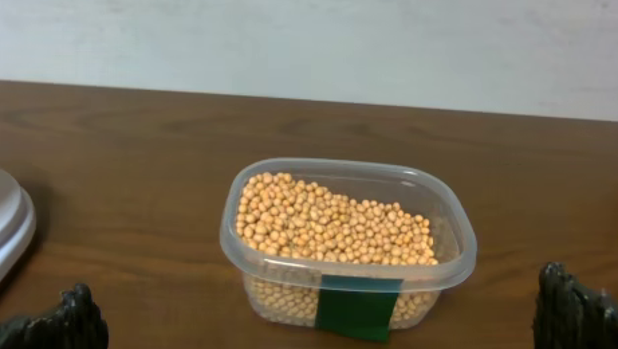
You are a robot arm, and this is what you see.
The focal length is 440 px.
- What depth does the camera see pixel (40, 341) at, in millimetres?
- About 75 millimetres.
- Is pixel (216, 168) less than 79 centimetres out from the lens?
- Yes.
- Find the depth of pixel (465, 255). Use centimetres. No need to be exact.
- Estimated at 26 centimetres.
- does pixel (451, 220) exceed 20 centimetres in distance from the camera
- Yes.
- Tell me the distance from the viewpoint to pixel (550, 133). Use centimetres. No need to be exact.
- Around 59 centimetres.
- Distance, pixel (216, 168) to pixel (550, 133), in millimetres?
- Around 450 millimetres, point to point.
